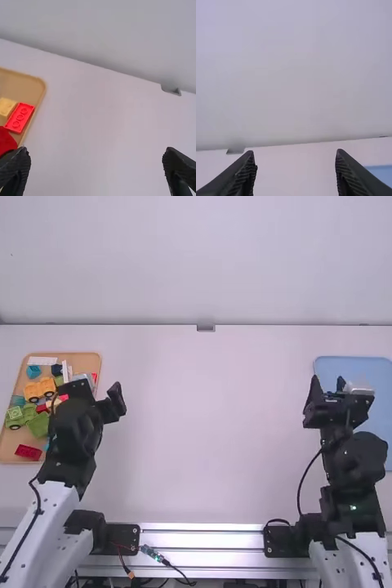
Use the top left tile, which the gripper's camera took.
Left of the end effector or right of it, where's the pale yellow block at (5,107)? left
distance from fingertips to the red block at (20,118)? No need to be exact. 26cm
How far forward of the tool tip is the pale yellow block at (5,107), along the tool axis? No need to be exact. 20cm
